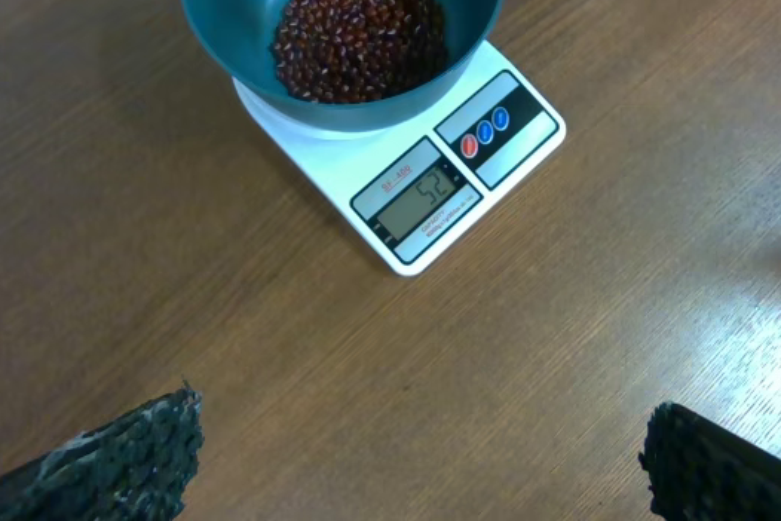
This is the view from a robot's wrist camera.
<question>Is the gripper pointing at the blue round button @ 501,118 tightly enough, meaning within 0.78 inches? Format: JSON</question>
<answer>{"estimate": false}</answer>
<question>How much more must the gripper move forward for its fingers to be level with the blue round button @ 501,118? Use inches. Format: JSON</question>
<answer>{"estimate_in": 10.2}</answer>
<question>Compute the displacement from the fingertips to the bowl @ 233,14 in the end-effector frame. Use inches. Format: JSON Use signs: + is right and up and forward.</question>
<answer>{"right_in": -4.6, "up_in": 3.0, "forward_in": 9.8}</answer>
